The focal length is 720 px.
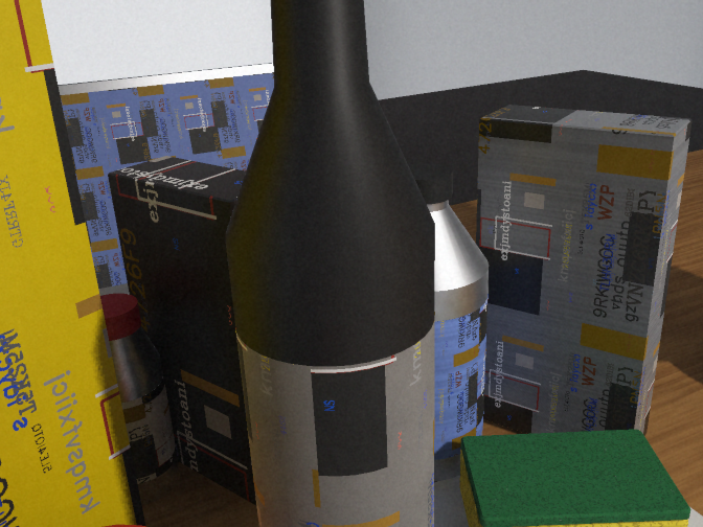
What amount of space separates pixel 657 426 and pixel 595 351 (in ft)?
0.307

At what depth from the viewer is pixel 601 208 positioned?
370 millimetres

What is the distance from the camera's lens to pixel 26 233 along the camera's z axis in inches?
10.96

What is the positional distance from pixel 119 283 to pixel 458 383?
35.9 cm

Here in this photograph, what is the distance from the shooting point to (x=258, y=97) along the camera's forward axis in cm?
66.5

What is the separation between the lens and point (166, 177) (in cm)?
36.5

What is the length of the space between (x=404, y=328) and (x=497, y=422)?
0.234m

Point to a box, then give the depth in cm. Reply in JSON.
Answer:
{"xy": [575, 262], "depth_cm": 38.8}

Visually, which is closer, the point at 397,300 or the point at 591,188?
the point at 397,300

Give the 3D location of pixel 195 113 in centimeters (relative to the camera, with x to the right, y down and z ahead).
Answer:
(-14.0, -13.4, 64.5)

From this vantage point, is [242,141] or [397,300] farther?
[242,141]

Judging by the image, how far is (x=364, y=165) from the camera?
0.232m

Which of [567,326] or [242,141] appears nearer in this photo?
[567,326]

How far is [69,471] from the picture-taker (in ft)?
1.045

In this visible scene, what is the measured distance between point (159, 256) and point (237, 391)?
8.1 centimetres

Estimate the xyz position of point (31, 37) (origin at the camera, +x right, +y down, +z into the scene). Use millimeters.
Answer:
(-117, -83, 263)

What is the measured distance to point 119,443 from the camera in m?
0.337

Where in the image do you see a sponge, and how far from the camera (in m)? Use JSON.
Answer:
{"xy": [568, 481], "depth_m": 0.355}

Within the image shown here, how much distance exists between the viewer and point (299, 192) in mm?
230
